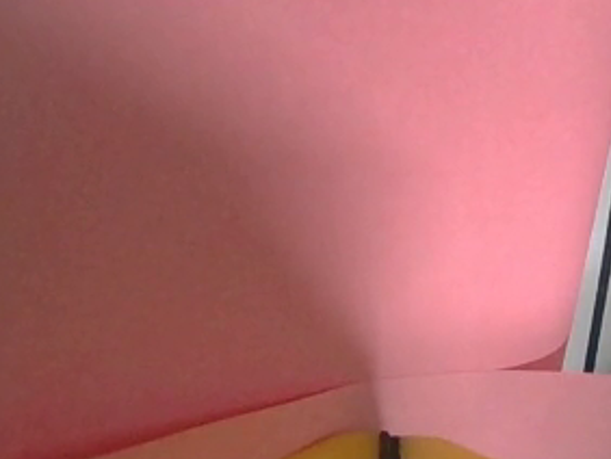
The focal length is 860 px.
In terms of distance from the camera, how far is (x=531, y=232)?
114 mm

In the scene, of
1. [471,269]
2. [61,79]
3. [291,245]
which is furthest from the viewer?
[471,269]

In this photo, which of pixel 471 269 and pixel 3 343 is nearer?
pixel 3 343

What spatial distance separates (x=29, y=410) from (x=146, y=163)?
2.0 cm

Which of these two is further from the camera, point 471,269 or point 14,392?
point 471,269

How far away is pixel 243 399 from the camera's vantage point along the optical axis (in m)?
0.083

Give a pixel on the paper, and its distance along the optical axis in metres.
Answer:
[274, 33], 0.074 metres

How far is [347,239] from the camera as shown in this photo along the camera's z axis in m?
0.088

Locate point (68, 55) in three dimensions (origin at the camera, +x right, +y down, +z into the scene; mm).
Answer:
(-17, -12, 62)

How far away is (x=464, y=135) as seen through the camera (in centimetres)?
9.8

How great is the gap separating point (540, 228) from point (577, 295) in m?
0.018

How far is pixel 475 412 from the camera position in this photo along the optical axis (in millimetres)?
112

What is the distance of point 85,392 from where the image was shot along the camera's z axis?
2.77 inches

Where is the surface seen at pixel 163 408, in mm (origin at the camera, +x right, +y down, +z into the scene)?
(-12, 15, 76)

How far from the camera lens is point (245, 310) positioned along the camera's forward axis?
0.263 feet

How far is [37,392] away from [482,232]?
0.058m

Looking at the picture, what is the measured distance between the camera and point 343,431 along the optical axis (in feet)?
0.311

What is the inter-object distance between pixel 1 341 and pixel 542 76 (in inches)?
2.86
